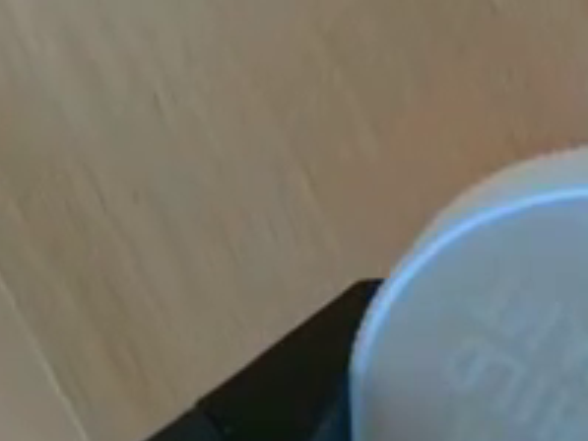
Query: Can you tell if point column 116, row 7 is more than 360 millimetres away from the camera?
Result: no
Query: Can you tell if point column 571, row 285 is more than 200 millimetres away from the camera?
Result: no
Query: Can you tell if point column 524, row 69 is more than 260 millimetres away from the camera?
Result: no
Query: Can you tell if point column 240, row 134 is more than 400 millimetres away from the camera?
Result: no
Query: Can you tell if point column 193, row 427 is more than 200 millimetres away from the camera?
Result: no
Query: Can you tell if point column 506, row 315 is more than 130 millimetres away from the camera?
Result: no
